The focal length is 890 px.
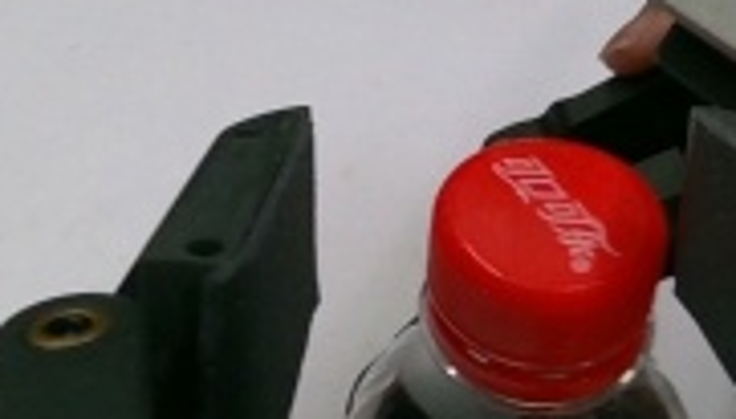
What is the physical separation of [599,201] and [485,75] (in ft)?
1.10

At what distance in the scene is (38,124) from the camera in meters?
0.41

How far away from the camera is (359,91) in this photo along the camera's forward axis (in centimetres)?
42.3

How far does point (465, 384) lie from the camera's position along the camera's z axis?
117 millimetres

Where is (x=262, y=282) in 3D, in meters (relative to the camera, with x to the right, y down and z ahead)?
(-0.010, 0.007, 0.087)

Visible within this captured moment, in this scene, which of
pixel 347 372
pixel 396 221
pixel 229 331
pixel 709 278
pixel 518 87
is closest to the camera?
pixel 229 331

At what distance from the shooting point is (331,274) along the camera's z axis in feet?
1.18

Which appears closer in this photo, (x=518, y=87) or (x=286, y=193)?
(x=286, y=193)

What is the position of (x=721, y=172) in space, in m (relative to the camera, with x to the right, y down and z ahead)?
(0.041, -0.004, 0.098)

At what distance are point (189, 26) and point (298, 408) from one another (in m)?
0.22

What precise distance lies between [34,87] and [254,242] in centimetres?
37.5

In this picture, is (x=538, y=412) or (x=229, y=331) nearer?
(x=229, y=331)

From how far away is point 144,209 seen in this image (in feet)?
1.25

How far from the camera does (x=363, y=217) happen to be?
0.38 metres

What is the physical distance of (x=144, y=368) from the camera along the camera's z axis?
7.1 centimetres

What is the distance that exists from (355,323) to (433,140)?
10.2 cm

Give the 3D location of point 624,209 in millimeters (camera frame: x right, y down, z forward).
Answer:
(30, 0, 102)

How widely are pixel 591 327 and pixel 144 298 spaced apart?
0.175 ft

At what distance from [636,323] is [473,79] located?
1.101 ft

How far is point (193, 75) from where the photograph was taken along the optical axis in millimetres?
431

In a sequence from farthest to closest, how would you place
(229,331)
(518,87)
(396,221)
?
(518,87), (396,221), (229,331)

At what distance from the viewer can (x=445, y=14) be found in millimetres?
459

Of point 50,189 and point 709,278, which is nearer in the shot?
point 709,278
